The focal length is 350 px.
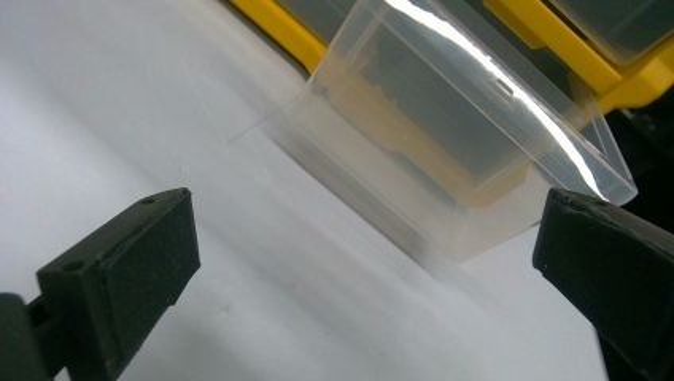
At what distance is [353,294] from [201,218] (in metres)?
0.08

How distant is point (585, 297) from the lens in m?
0.07

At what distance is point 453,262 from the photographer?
21.6 centimetres

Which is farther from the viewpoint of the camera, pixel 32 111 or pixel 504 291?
pixel 504 291

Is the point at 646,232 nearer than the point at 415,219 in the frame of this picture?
Yes

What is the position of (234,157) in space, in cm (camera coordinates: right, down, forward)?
(-5.1, -1.6, 17.2)

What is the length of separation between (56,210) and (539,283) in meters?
0.29

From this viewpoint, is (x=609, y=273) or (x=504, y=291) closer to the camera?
(x=609, y=273)

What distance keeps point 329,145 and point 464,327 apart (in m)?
0.13

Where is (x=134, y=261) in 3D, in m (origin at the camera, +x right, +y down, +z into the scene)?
(-0.037, 0.013, 0.063)

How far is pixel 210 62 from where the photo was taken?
204 millimetres

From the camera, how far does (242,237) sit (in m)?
0.15

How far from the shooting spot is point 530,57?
18.5 centimetres

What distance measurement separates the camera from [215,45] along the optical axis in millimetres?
216

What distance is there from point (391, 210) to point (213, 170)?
0.11m

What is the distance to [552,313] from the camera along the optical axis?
0.803 feet

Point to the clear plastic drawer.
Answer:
[468,159]

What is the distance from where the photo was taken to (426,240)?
0.21m
